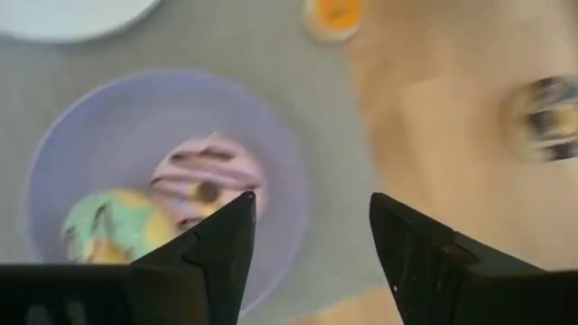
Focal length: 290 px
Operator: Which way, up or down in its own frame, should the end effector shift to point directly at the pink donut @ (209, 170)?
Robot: Shift down.
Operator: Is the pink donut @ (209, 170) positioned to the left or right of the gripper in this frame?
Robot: Left!
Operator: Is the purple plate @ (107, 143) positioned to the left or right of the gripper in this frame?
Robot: Left!
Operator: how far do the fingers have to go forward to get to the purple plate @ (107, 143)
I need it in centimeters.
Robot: Something like 12.3 centimetres.
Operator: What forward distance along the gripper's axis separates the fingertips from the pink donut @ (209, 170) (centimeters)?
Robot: Roughly 10.7 centimetres ahead of the tips.
